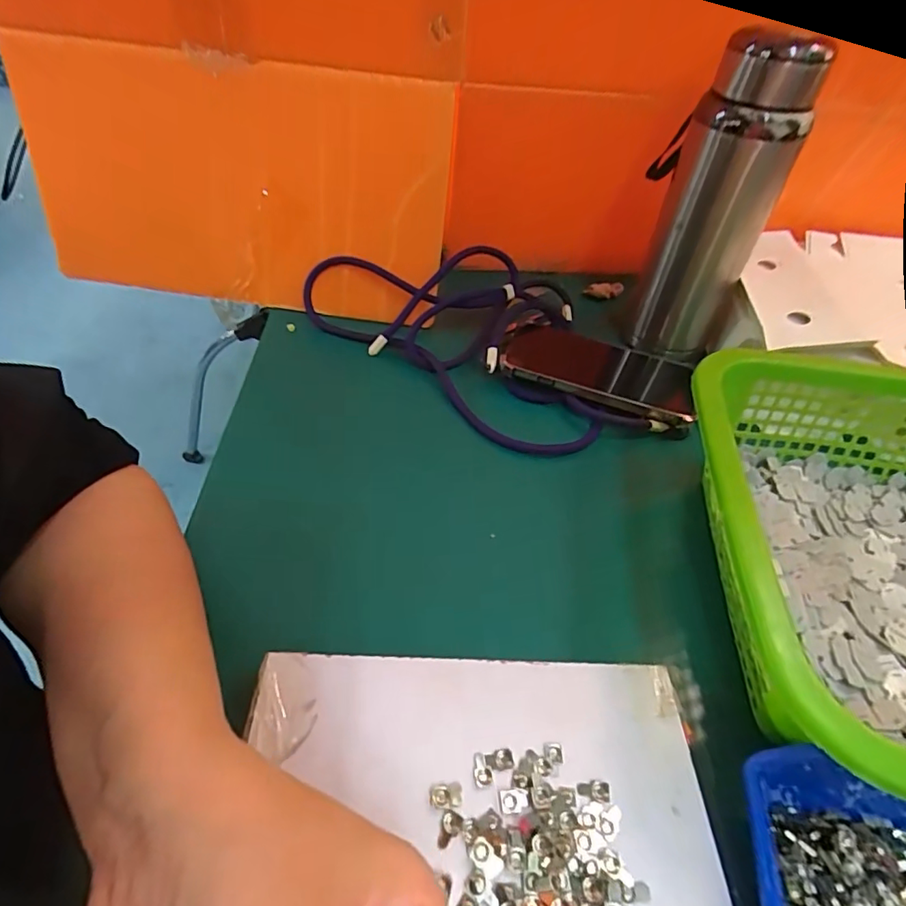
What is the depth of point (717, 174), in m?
0.396
